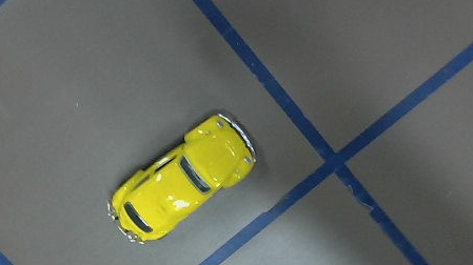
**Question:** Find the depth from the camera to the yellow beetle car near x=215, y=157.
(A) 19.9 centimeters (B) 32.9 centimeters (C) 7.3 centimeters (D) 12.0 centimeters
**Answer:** B

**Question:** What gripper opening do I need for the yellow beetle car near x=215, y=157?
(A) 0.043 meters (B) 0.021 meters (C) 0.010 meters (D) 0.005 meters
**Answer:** A

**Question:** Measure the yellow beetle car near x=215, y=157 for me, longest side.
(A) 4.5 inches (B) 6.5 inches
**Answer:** A

